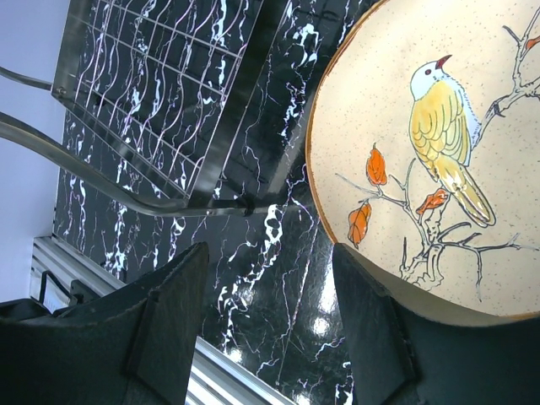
> Estimate from the photo: is the cream speckled plate at (x=423, y=147) more than 20 centimeters from the gripper's fingertips in a straight line?
nope
> Assuming the fingertips can cover 8 centimeters in a straight line, is the bird drawing too far for them to reach?
yep
